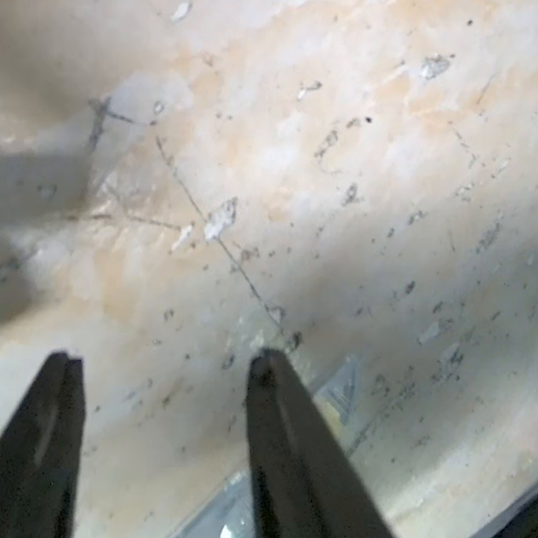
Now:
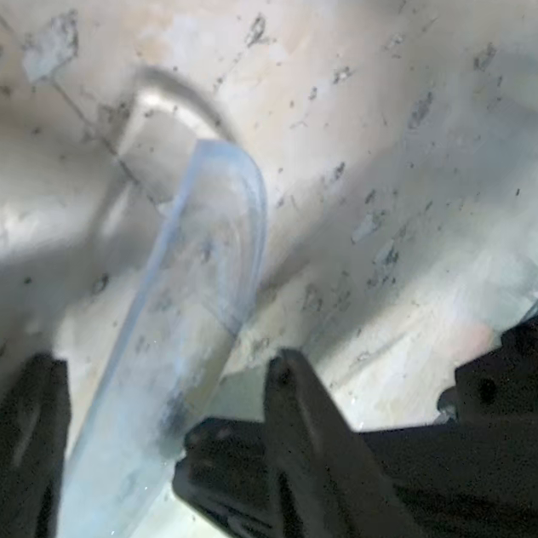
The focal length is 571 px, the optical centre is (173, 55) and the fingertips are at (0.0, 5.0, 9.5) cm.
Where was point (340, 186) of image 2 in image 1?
[410, 299]
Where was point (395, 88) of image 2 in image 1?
[463, 222]
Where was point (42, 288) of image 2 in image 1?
[195, 361]
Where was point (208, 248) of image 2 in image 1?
[297, 341]
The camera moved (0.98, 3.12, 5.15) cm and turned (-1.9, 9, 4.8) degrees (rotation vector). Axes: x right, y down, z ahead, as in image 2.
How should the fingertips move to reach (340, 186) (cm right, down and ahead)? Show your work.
Same point in image 1: (410, 299)
Lens distortion: small, but non-square pixels can throw off triangulation
Depth ~ 15.5 cm
Right of the camera ~ 4.6 cm
Down from the camera ~ 3.3 cm
From the fingertips = (right, down, depth) - fingertips = (4.6, 3.3, 15.5) - (0.0, 5.0, 9.5) = (4.6, -1.7, 6.0) cm
Between the fingers? no
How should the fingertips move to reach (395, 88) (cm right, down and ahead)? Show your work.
Same point in image 1: (463, 222)
Lens distortion: small, but non-square pixels can throw off triangulation
Depth ~ 16.0 cm
Right of the camera = (x - centre x) * depth / focal length = (395 - 173) * 16.0 / 571 = 6.2 cm
Down from the camera = (y - centre y) * depth / focal length = (88 - 55) * 16.0 / 571 = 0.9 cm
From the fingertips = (right, down, depth) - fingertips = (6.2, 0.9, 16.0) - (0.0, 5.0, 9.5) = (6.2, -4.1, 6.5) cm
Between the fingers? no
